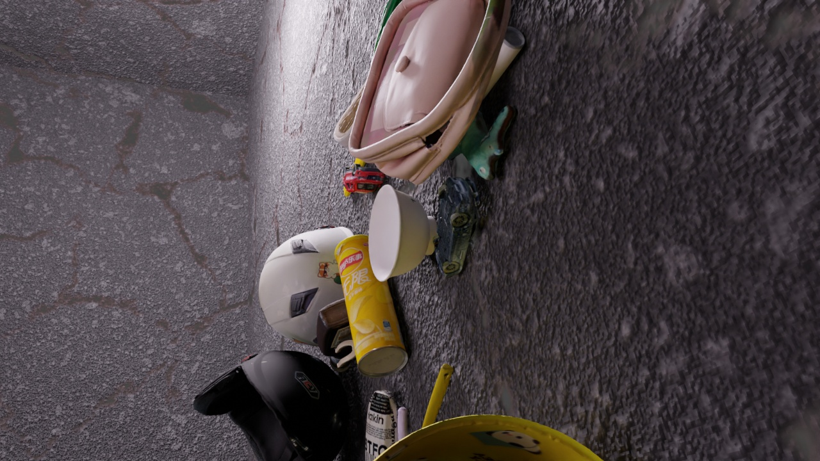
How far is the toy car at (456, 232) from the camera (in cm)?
63.5
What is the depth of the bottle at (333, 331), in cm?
97.1
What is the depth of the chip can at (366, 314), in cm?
85.0
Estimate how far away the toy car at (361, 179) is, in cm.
95.2
